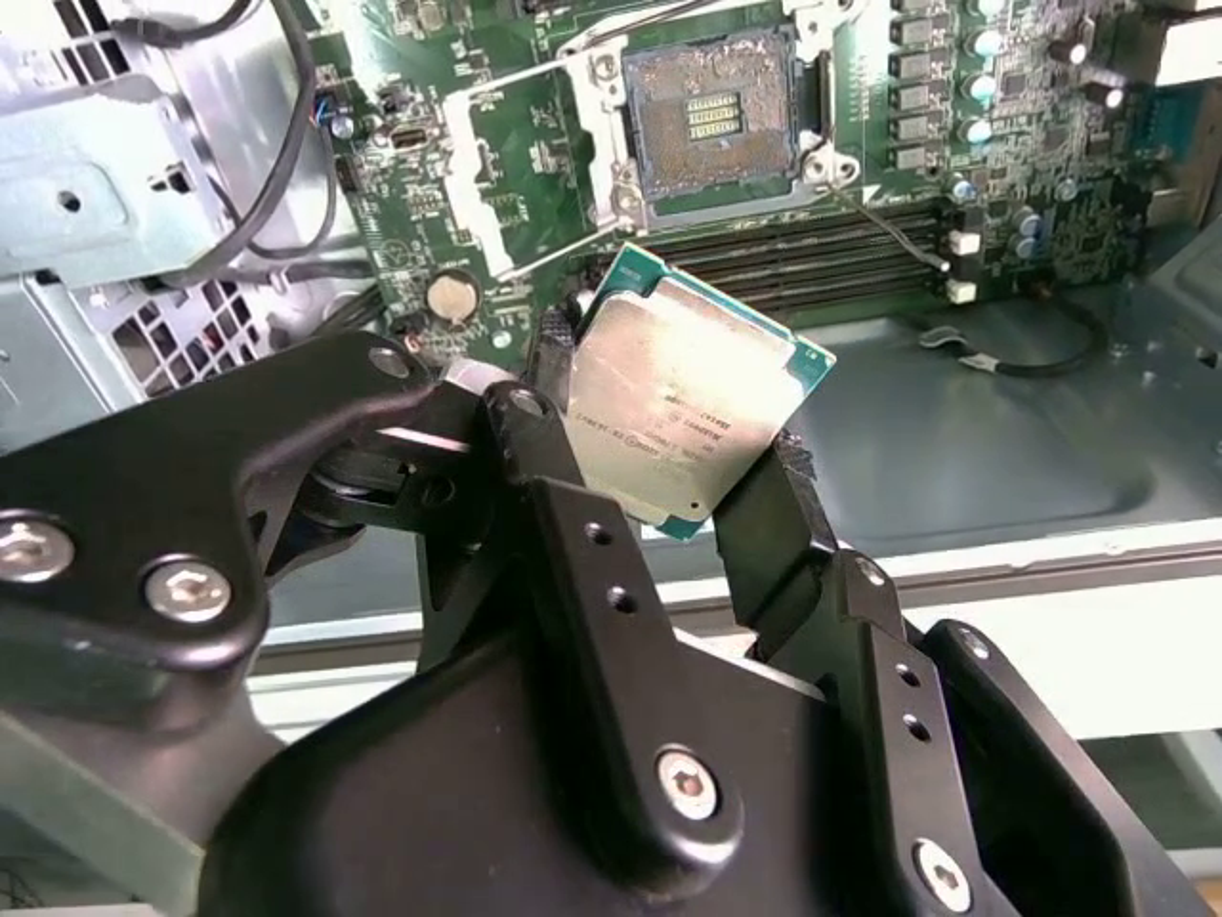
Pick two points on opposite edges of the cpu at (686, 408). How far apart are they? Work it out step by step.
True span ≈ 4.3 cm
Edge pixels: (575, 344), (762, 452)
Span in the image = √((762 - 575)² + (452 - 344)²) = 216 px
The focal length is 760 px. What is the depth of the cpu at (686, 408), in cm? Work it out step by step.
Distance = focal length · true span / span in the image = 760 · 4.3 / 216 = 15.1 cm
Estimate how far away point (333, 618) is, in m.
0.216
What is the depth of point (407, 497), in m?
0.107
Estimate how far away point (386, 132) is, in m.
0.276
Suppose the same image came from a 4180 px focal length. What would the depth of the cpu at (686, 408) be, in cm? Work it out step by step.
Distance = focal length · true span / span in the image = 4180 · 4.3 / 216 = 83.2 cm
